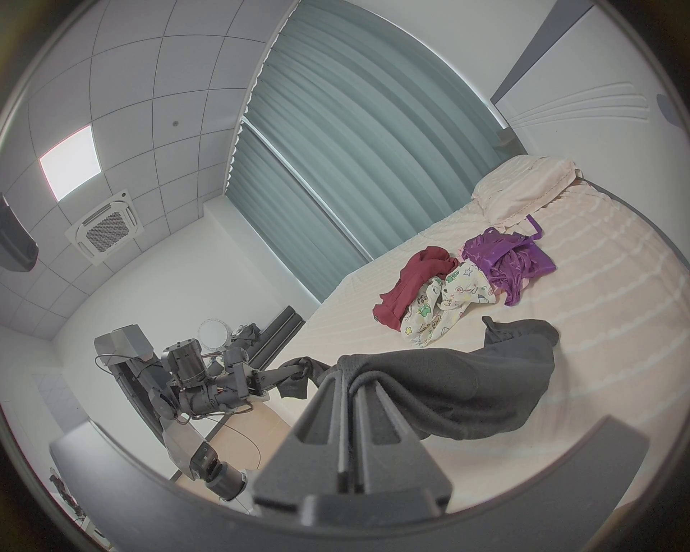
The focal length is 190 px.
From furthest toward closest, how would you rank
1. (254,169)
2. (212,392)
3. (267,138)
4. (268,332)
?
(268,332)
(254,169)
(267,138)
(212,392)

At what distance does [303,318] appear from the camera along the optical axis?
3.125 meters

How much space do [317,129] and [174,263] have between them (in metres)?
2.995

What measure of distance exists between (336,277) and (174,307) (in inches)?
103.54

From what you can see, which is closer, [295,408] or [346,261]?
[295,408]

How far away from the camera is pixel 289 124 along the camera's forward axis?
5.388ft

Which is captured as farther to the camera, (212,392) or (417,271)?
(417,271)

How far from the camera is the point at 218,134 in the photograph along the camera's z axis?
177.3cm

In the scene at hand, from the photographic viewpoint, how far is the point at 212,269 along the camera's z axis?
109.30 inches

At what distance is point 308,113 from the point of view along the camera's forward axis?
1.479 metres

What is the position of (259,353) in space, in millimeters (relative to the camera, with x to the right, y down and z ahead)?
(-1242, 1130, 2456)

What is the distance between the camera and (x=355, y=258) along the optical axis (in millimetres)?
2344

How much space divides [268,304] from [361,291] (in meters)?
2.364

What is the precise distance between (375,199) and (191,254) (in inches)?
121.92

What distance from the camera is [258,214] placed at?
9.212 feet

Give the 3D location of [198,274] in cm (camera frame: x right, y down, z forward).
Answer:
(-244.3, -2.8, 262.5)

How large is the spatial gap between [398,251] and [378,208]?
0.619 meters

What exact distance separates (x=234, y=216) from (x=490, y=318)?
3677 millimetres

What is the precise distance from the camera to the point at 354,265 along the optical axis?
2.415 m

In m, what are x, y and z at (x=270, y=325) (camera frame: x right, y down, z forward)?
(-1.150, 0.783, 2.741)

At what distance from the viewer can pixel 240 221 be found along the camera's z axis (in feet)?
9.873

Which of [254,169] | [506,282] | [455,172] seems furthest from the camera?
[254,169]
